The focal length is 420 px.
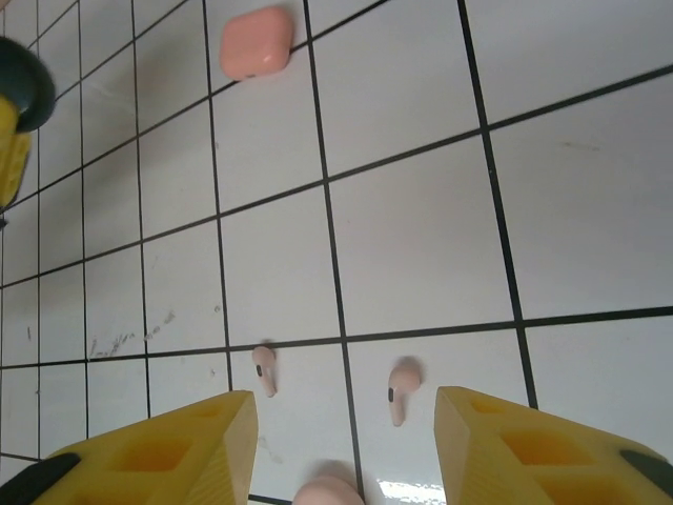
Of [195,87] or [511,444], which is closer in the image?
[511,444]

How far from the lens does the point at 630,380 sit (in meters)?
0.174

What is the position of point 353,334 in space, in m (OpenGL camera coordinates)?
(0.011, -0.046, -0.247)

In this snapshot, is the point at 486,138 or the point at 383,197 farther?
the point at 383,197

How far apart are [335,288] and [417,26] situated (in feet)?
0.528

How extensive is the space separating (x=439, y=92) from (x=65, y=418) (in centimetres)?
46.1

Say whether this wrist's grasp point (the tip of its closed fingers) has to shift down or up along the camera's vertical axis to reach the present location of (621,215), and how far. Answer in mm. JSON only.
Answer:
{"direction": "up", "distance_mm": 53}

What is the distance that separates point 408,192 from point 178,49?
26.2 centimetres

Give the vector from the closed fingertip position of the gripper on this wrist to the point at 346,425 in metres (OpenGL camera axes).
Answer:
(0.004, -0.066, -0.153)

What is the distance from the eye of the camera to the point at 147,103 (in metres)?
0.380

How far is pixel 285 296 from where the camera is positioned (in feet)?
0.909

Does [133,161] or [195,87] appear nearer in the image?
[195,87]

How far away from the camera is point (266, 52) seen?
0.276m

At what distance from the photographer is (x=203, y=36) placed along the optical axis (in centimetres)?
34.3

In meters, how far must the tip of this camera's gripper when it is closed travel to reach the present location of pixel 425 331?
0.139

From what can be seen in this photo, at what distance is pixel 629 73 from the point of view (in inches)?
7.16

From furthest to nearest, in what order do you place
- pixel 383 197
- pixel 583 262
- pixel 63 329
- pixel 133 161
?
pixel 63 329
pixel 133 161
pixel 383 197
pixel 583 262

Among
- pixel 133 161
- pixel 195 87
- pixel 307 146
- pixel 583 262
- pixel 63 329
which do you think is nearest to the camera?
pixel 583 262

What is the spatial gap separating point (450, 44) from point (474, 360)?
17.0cm

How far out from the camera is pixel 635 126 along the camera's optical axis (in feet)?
0.589

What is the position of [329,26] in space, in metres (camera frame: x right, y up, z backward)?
(-0.004, 0.152, -0.273)

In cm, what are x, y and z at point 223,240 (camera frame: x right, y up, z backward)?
(-8.5, 1.2, -31.3)

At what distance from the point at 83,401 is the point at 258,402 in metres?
0.233

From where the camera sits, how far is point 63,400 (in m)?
0.424

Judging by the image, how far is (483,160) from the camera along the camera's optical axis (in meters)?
0.214

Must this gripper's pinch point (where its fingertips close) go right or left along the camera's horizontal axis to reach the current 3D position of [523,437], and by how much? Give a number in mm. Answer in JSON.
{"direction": "right", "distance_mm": 29}

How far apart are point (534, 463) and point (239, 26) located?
312 mm
